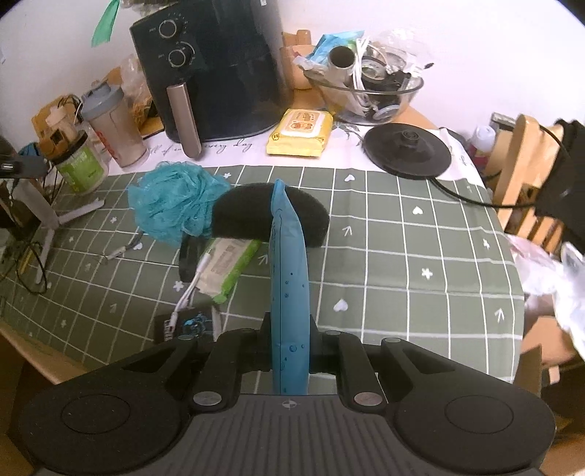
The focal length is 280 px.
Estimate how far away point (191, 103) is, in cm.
39.2
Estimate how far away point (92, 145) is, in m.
0.44
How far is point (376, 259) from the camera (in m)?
0.31
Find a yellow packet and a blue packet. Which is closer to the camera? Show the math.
Yellow packet: pixel (303, 131), depth ≈ 40.4 cm
Blue packet: pixel (289, 291), depth ≈ 9.6 cm
Depths: 9.6 < 40.4
Closer: blue packet
